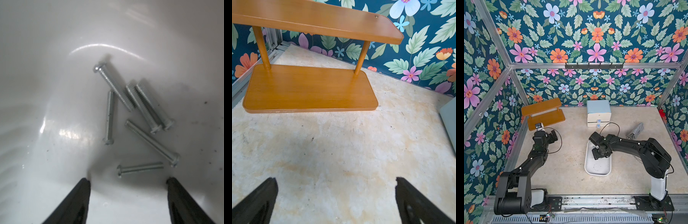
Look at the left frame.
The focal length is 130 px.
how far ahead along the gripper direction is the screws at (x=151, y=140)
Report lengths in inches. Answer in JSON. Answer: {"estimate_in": 0.3}
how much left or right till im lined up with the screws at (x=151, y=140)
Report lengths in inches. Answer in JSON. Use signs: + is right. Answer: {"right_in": 0.8}
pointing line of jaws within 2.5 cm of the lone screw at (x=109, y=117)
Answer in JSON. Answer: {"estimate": false}
